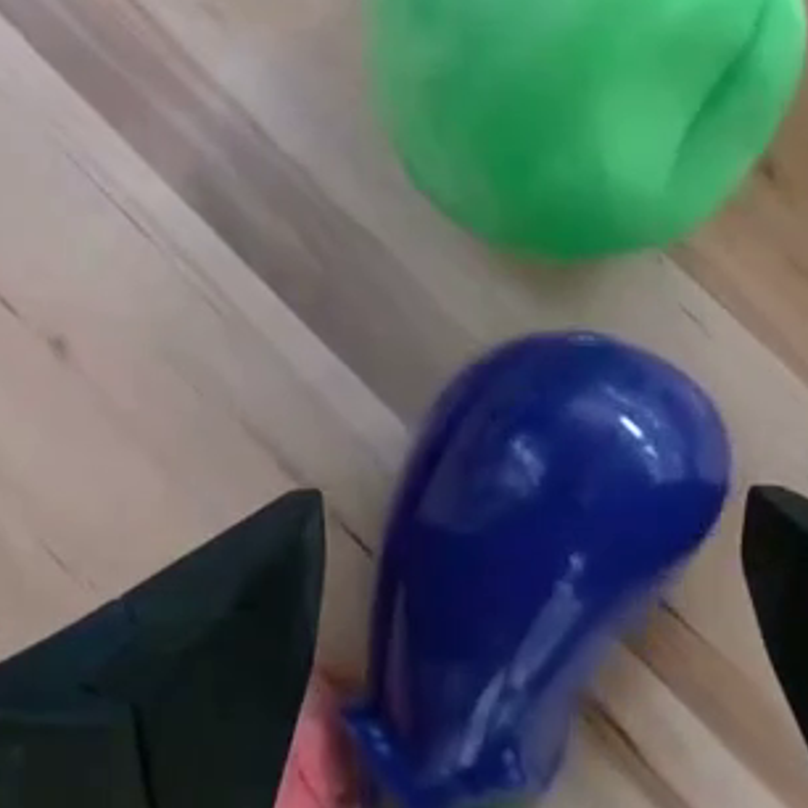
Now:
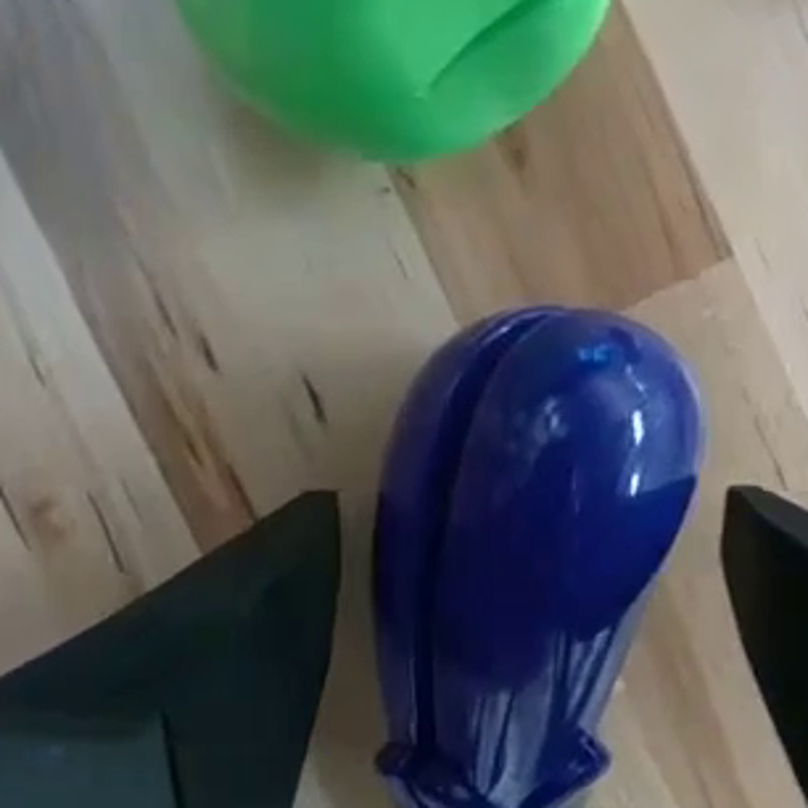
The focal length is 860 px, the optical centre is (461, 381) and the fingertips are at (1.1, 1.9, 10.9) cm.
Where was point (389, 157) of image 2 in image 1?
[652, 247]
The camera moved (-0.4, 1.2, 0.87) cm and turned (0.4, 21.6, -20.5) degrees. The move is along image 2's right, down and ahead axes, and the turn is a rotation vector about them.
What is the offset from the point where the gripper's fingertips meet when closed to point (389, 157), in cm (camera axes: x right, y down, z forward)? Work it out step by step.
Match in image 1: (652, 247)
Lens distortion: small
With the camera's turn undone = (652, 247) rotated by (-0.4, -21.6, 20.5) degrees = (364, 272)
Parallax in y = 272 - 157 = 115 px
Pixels from centre = 272 - 381 = -109 px
Depth = (focal length · move down - pixels from centre · move ahead) / parallax = (860 · 1.2 - (-109) · 0.87) / 115 = (1032 - (-94.83)) / 115 = 1126.83 / 115 = 9.8 cm
Right of the camera = (x - centre x) · depth / focal length = (389 - 461) · 9.8 / 860 = -0.8 cm
Down from the camera = (y - centre y) · depth / focal length = (157 - 381) · 9.8 / 860 = -2.6 cm
Offset = (right, down, depth) - fingertips = (-0.8, -2.6, 9.8) - (1.1, 1.9, 10.9) = (-1.9, -4.5, -1.1) cm
Would closing now pinch that exact spot? no
